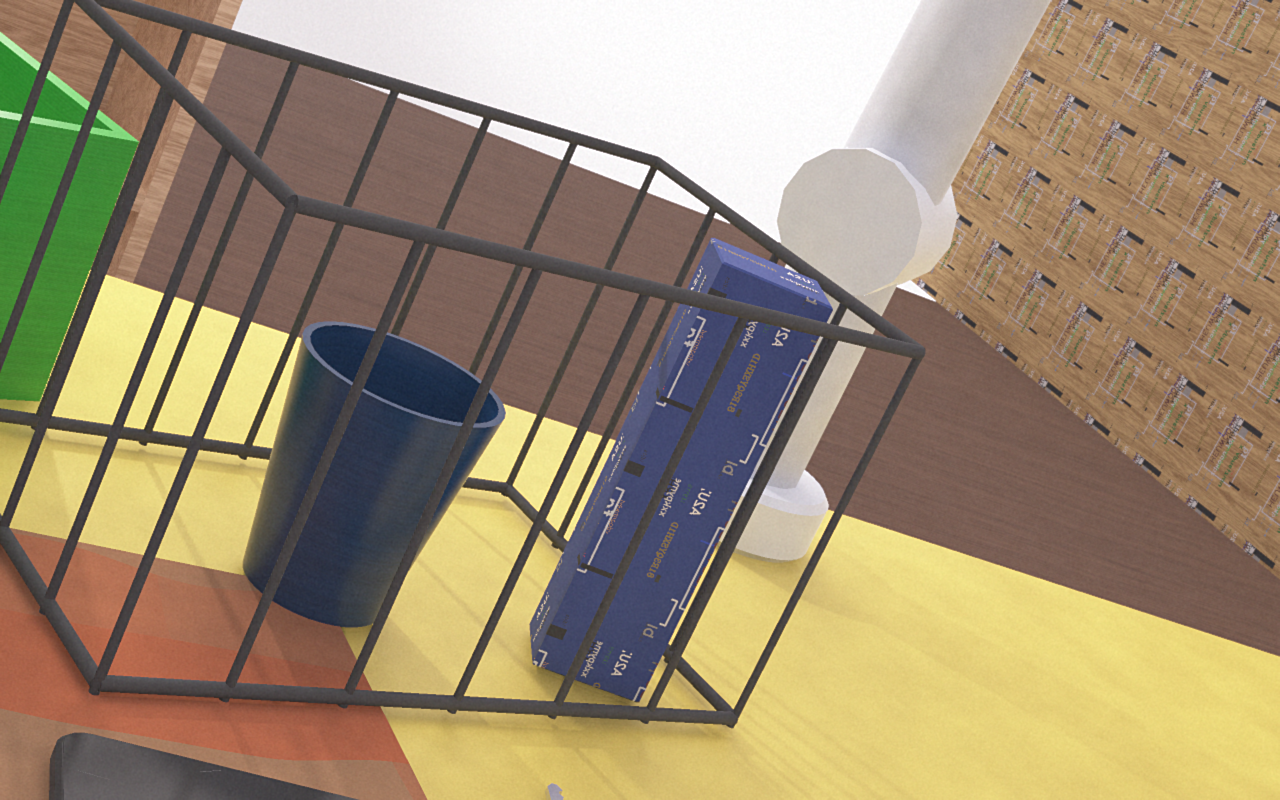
Checking: how far is the cup seen at (363, 469) from my camera right now? No need to be exact. Answer in a sentence.
From the lens, the cup seen at (363, 469) is about 767 mm away.

Which one is more in the foreground, point (408, 621) or point (941, 360)? Answer in a sentence.
Depth-wise, of point (408, 621) and point (941, 360), the nearer is point (408, 621).

Give the depth of the box seen at (693, 483) relative to the camera. No need to be exact. Answer in a sentence.
Looking through the camera, the box seen at (693, 483) is about 822 mm away.

the depth at point (1115, 181)? No need to be exact. Answer in a sentence.
Seen from the camera, point (1115, 181) lies at a depth of 5460 mm.

I want the one farther from the camera, point (757, 251) or point (63, 487). Answer in a sentence.
Of point (757, 251) and point (63, 487), the one with the larger depth is point (757, 251).

What's the z-distance of point (498, 425) from the camera? No need to be exact. Answer in a sentence.
The range from the camera to point (498, 425) is 789 mm.

Depth to point (337, 609), please. No need to be exact. Answer in a sentence.
The camera sees point (337, 609) at a depth of 794 mm.

